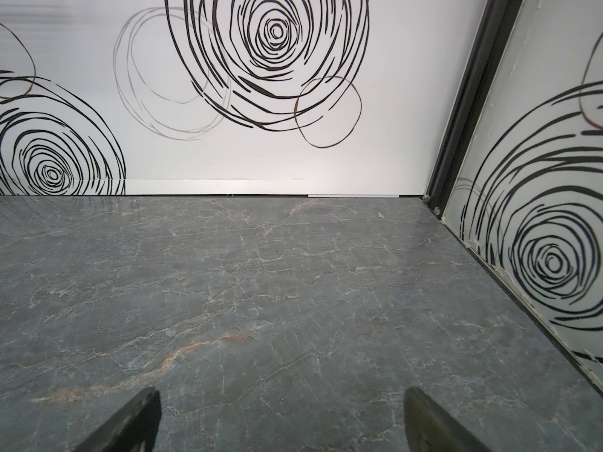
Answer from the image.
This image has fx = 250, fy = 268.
- Please report the distance between the lens and pixel <293, 148>. In metres, please. Return JSON.
- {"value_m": 0.480}
- Find the real distance, not the image one, between pixel <270, 178> and pixel <288, 305>. In metres, please. Return JSON.
- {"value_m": 0.292}
- Is pixel <288, 305> nearer the camera than pixel <359, 154>, or is it the reverse? Return JSON.
- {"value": "pixel <288, 305>"}
- Am I right that pixel <289, 271> is closer to the camera than pixel <83, 29>, or not? Return JSON.
- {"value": true}
- Which sits in front relative to the camera, pixel <540, 104> or pixel <270, 178>? Return JSON.
- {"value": "pixel <540, 104>"}
